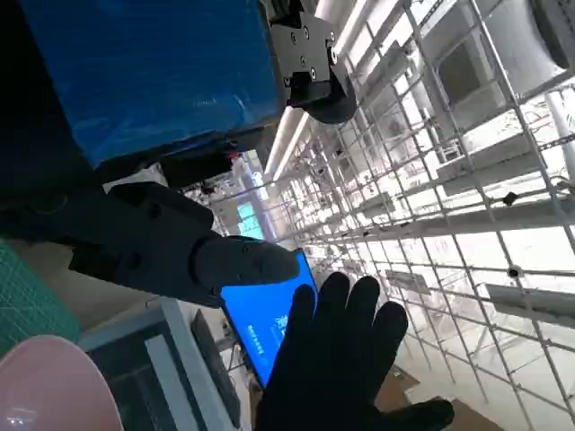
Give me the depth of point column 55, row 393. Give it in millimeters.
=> approx. 290 millimeters
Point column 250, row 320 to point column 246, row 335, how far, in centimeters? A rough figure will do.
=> approx. 5 centimeters
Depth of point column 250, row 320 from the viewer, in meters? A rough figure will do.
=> approx. 1.09 meters
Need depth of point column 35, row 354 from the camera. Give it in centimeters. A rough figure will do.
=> approx. 29 centimeters
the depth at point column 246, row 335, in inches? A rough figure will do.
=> approx. 43 inches
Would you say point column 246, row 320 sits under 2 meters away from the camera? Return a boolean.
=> true
